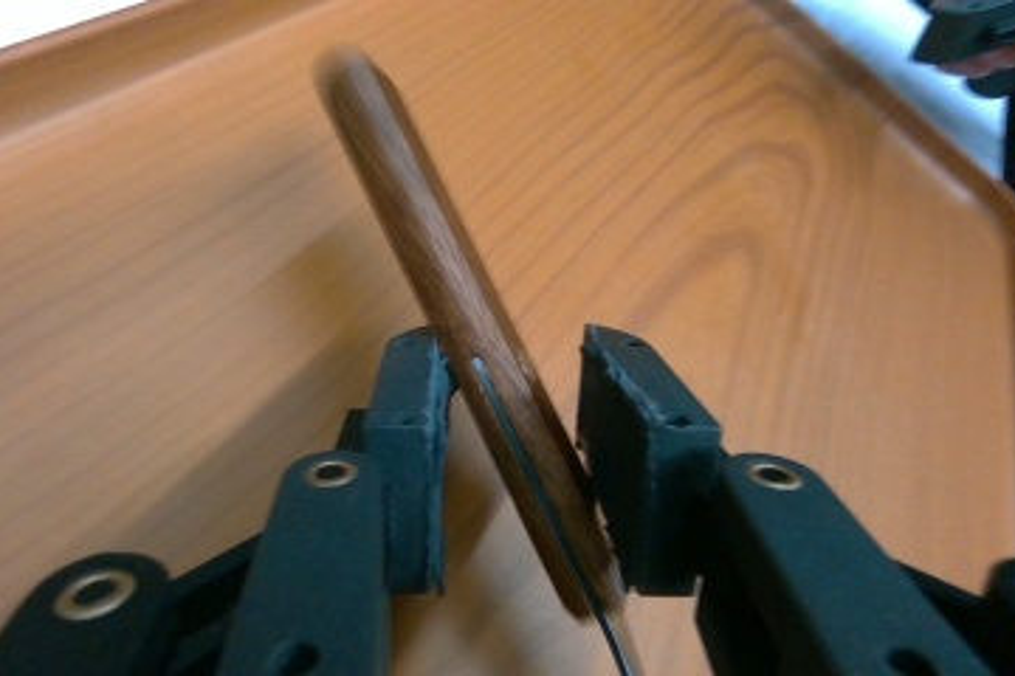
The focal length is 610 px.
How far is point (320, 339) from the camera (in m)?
0.119
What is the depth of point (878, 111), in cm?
29.1
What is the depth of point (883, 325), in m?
0.207
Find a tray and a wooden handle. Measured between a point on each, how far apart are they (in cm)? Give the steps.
Tray: at (136, 302), depth ≈ 10.7 cm
Wooden handle: at (503, 390), depth ≈ 8.6 cm
Gap across the image ≈ 6.4 cm
Depth gap = 10.7 - 8.6 = 2.1 cm
Distance = sqrt(gap across the image^2 + depth gap^2) = sqrt(6.4^2 + 2.1^2) = 6.7 cm
